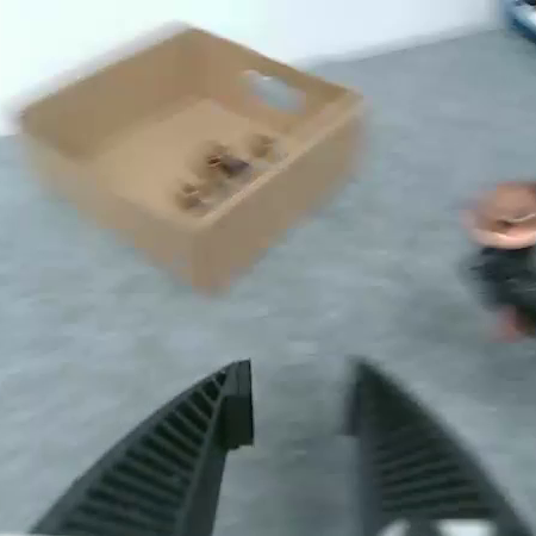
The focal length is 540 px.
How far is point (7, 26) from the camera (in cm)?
43.7
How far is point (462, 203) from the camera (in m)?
0.423
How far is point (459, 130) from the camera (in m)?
0.488
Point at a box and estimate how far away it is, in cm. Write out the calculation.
Pixel: (113, 139)
Endpoints: (101, 68), (305, 213)
Span in the image = √((305 − 101)² + (213 − 68)²) = 250 px
Real span ≈ 20.8 cm
Distance from the camera = focal length × real span / span in the image = 540 × 20.8 / 250 = 44.9 cm
